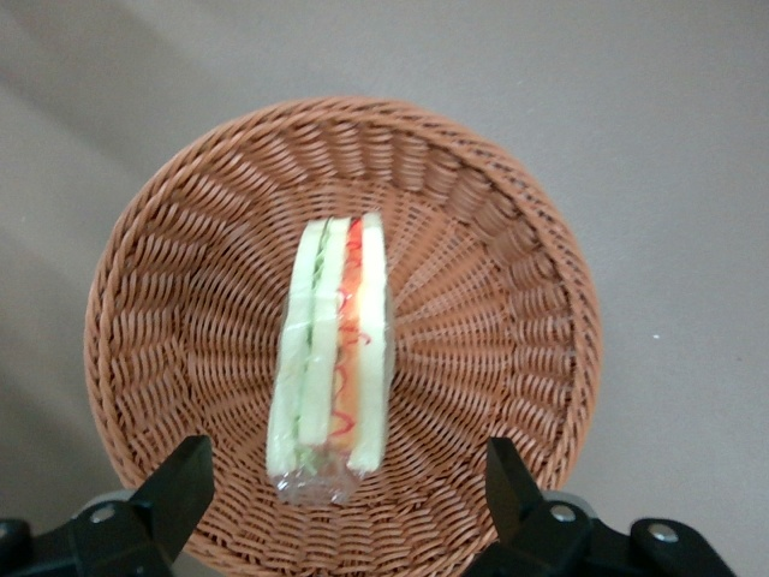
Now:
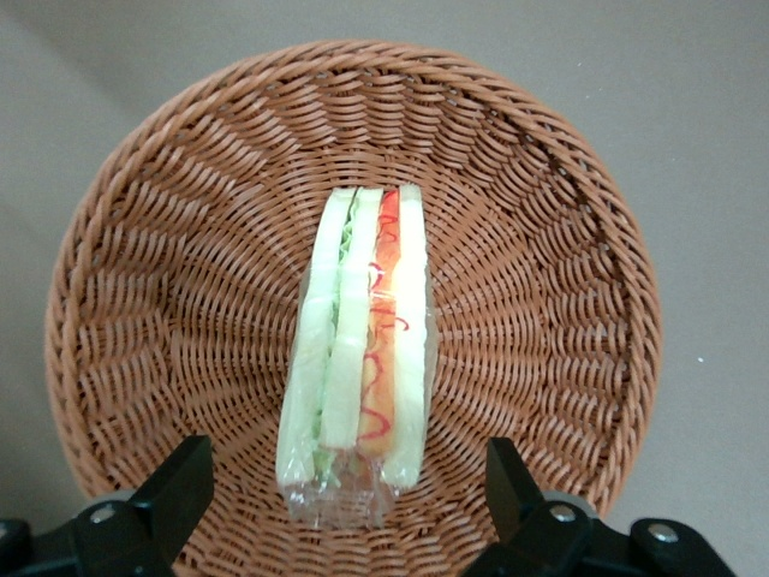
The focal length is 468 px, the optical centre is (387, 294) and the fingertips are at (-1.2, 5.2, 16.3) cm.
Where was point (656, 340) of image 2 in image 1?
[596, 329]
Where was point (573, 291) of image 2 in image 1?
[526, 289]
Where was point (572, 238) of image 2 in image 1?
[518, 244]
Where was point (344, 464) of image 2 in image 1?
[317, 457]
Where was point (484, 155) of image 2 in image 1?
[435, 179]
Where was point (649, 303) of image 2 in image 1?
[587, 297]
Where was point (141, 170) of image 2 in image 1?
[145, 227]
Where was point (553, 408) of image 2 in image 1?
[520, 391]
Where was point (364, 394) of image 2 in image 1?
[334, 400]
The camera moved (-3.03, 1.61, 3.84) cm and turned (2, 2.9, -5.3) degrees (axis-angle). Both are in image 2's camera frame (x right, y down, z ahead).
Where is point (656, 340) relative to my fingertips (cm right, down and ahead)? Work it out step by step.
Same point in image 1: (596, 329)
Lens distortion: small
With the camera's turn undone = (596, 329) rotated by (-2, -2.9, 5.3) degrees = (564, 362)
Parallax in x = 564 - 656 = -92 px
Pixels from centre = 564 - 387 = 177 px
Depth = (focal length * move right - pixels from centre * move ahead) / parallax = (468 * (-3.03) - 177 * 3.84) / (-92) = (-1418.04 - 679.68) / (-92) = -2097.72 / (-92) = 22.8 cm
Right of the camera = (x - centre x) * depth / focal length = (656 - 387) * 22.8 / 468 = 13.1 cm
Down from the camera = (y - centre y) * depth / focal length = (340 - 294) * 22.8 / 468 = 2.2 cm
From the fingertips = (right, down, depth) - fingertips = (13.1, 2.2, 22.8) - (-1.2, 5.2, 16.3) = (14.3, -3.0, 6.5) cm
If I closed now, would that point be between the fingertips? no
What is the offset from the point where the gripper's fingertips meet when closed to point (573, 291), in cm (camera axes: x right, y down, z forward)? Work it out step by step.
Same point in image 1: (526, 289)
Lens distortion: small
With the camera's turn undone = (526, 289) rotated by (-2, -2.9, 5.3) degrees = (500, 317)
Parallax in x = 500 - 573 = -73 px
Pixels from centre = 500 - 387 = 113 px
Depth = (focal length * move right - pixels from centre * move ahead) / parallax = (468 * (-3.03) - 113 * 3.84) / (-73) = (-1418.04 - 433.92) / (-73) = -1851.96 / (-73) = 25.4 cm
Right of the camera = (x - centre x) * depth / focal length = (573 - 387) * 25.4 / 468 = 10.1 cm
Down from the camera = (y - centre y) * depth / focal length = (291 - 294) * 25.4 / 468 = -0.2 cm
From the fingertips = (right, down, depth) - fingertips = (10.1, -0.2, 25.4) - (-1.2, 5.2, 16.3) = (11.3, -5.4, 9.1) cm
If I closed now, would that point be between the fingertips? no
